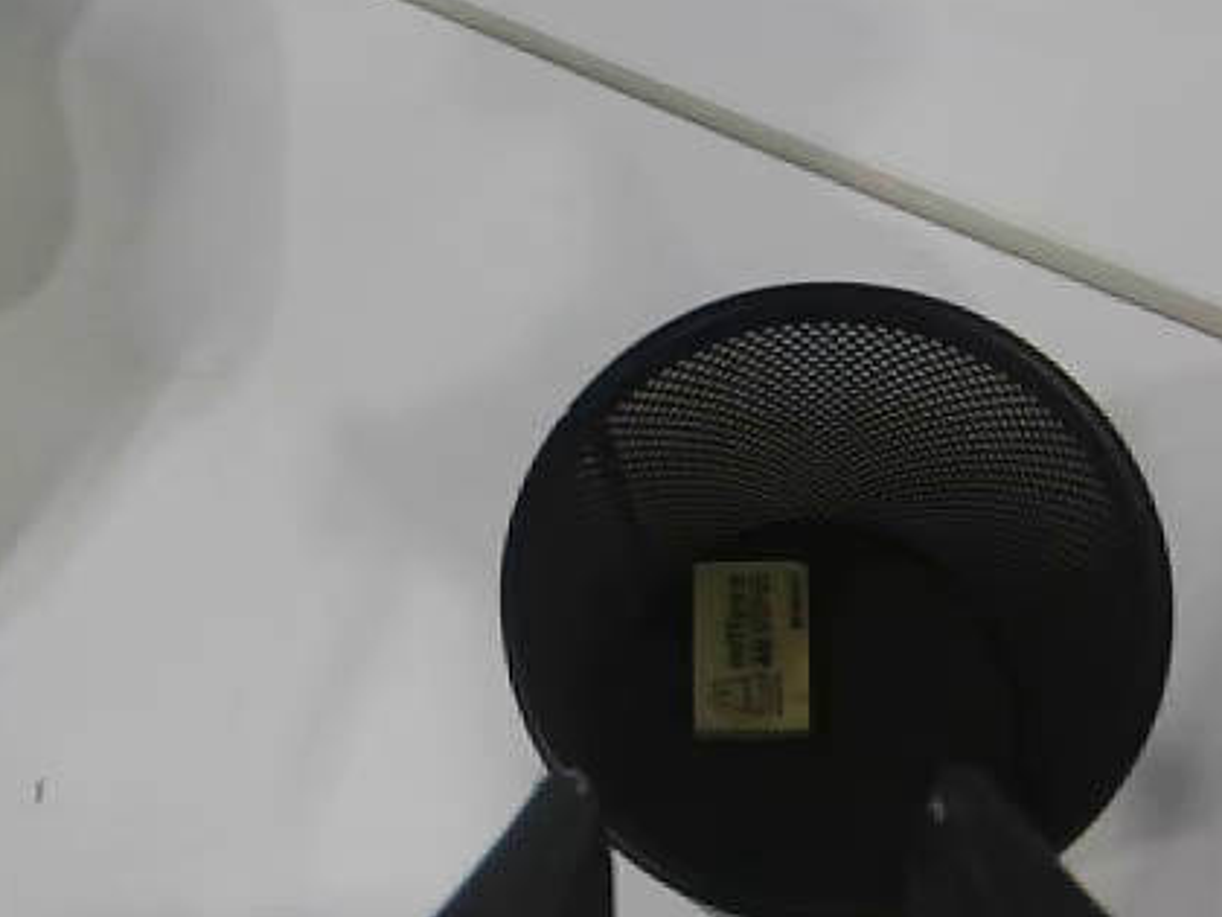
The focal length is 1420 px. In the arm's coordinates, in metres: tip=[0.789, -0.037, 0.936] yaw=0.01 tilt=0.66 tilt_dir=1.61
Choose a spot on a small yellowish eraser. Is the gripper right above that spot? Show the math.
Small yellowish eraser: pixel (755, 647)
Where the gripper would land: (757, 834)
Offset right in the picture ≈ 0.000 m
Offset up in the picture ≈ 0.033 m
Picture right, in the arm's axes = (cos(yaw), sin(yaw)) = (cos(0.01), sin(0.01)) = (1.000, 0.010)
Picture up, in the arm's axes = (-sin(yaw), cos(yaw)) = (-0.010, 1.000)
Move = offset right · picture right + offset up · picture up = 0.000 · (1.000, 0.010) + 0.033 · (-0.010, 1.000) = (0.000, 0.033) m
New position = tip + move = (0.789, -0.037) + (0.000, 0.033) = (0.789, -0.004) m
Length of the move = √(0.000² + 0.033²) = 0.033 m
Lined up (within 0.02 m)? 0.033 ≥ 0.02, so no
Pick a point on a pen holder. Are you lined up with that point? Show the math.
Pen holder: pixel (923, 703)
Where the gripper would land: (757, 834)
Offset right in the picture ≈ 0.032 m
Offset up in the picture ≈ 0.024 m
Picture right, in the arm's axes = (cos(yaw), sin(yaw)) = (cos(0.01), sin(0.01)) = (1.000, 0.010)
Picture up, in the arm's axes = (-sin(yaw), cos(yaw)) = (-0.010, 1.000)
Move = offset right · picture right + offset up · picture up = 0.032 · (1.000, 0.010) + 0.024 · (-0.010, 1.000) = (0.032, 0.024) m
New position = tip + move = (0.789, -0.037) + (0.032, 0.024) = (0.821, -0.013) m
Length of the move = √(0.032² + 0.024²) = 0.040 m
Lined up (within 0.02 m)? 0.040 ≥ 0.02, so no
